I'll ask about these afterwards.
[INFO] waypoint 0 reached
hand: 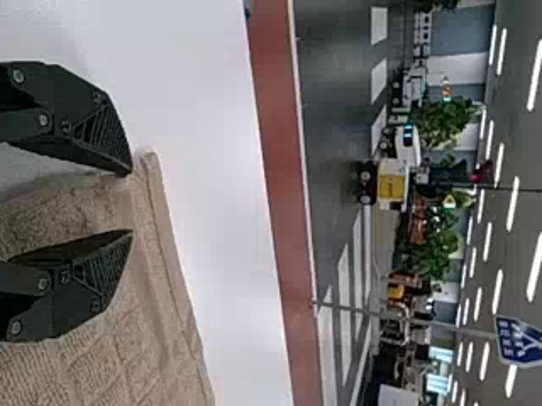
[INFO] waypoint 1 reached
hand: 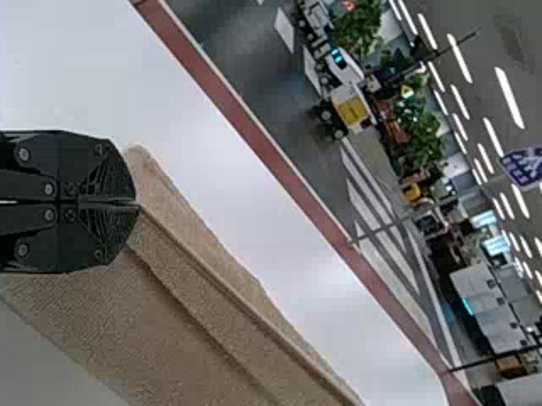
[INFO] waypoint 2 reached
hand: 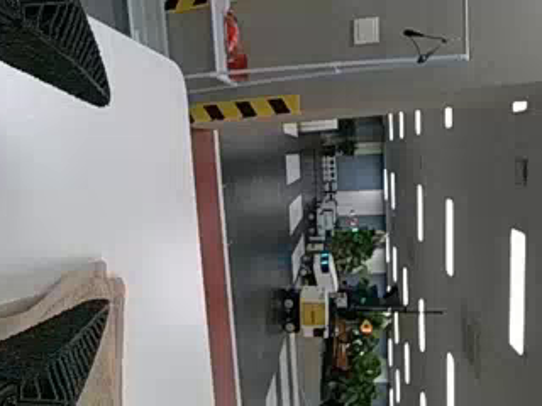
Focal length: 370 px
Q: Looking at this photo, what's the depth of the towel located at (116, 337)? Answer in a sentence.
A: It's roughly 0.34 meters from the lens.
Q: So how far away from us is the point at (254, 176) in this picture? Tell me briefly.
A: Around 4.38 meters.
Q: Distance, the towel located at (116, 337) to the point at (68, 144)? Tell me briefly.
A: Around 0.18 meters, point to point.
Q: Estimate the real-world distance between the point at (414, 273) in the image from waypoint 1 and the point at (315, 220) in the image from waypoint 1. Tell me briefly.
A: Roughly 3.69 meters in a straight line.
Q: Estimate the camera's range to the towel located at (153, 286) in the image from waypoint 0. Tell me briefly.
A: Looks like 0.25 meters.
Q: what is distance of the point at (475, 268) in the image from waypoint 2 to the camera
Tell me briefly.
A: Approximately 5.12 meters.
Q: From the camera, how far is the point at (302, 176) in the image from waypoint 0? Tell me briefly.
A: Looks like 3.12 meters.
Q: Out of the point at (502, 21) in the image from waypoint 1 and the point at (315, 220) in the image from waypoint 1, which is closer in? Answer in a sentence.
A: That would be the point at (315, 220) in the image from waypoint 1.
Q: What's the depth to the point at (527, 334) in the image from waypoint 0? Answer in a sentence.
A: The point at (527, 334) in the image from waypoint 0 sits about 2.88 meters away.
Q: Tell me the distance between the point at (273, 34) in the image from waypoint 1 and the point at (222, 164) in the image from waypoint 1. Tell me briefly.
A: Roughly 5.85 meters.
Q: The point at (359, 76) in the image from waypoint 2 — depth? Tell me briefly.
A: Estimated at 1.91 meters.
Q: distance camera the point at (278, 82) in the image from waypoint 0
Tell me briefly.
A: About 2.53 meters.
